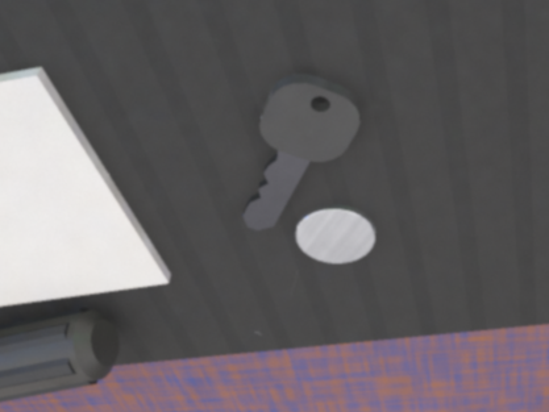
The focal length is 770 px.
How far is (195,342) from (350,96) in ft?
0.329

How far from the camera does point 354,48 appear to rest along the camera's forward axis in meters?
0.149

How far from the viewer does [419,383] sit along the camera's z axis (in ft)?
0.763

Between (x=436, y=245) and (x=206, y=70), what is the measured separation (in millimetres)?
71

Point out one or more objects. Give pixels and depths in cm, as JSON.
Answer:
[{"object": "key", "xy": [299, 138], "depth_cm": 16.3}, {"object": "coin", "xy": [335, 233], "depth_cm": 18.5}]

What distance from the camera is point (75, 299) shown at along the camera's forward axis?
0.216 meters

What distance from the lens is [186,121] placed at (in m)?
0.167

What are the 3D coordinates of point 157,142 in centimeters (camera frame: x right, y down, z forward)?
(-2.5, -1.4, 17.3)

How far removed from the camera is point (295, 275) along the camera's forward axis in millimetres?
200

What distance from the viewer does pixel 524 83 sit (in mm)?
151

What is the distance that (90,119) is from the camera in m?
0.170

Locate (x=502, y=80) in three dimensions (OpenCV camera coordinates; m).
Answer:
(0.046, -0.025, 0.151)

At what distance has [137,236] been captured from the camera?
19.1 cm
